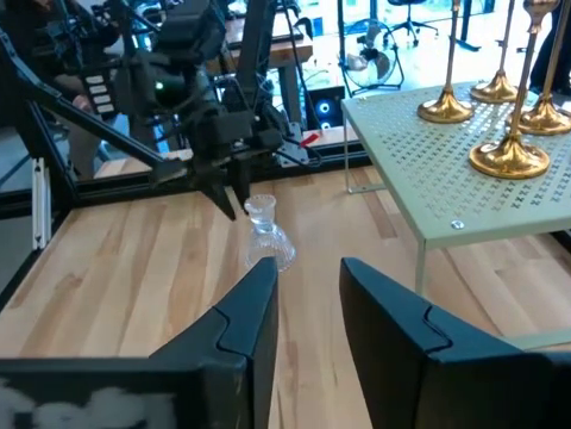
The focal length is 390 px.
Checking: how far is point (x=468, y=346) from my camera right now in centimeters? Digits only.
6.1

Report the depth value at point (x=309, y=85). (Unit: centimeters) Digits only.
239.7

Would you say point (x=468, y=312) sits under 17 centimetres away from the camera?
no

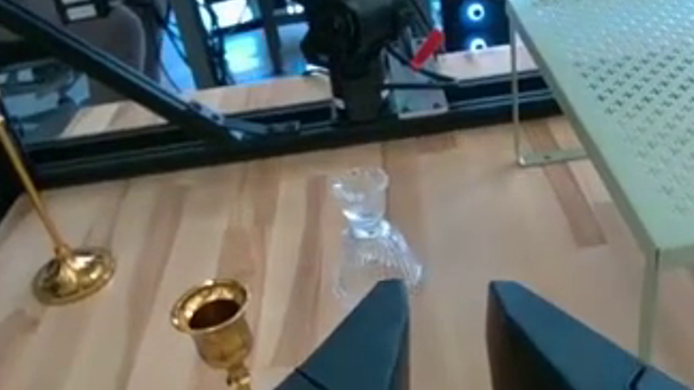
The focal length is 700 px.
Checking: how far is point (x=198, y=371) from my camera right now in centimeters? Digits only.
48.1

Report the depth value at point (x=427, y=148). (Unit: centimeters) Digits only.
67.3

Would you say point (x=82, y=172) sits under 30 centimetres away from the camera?
no

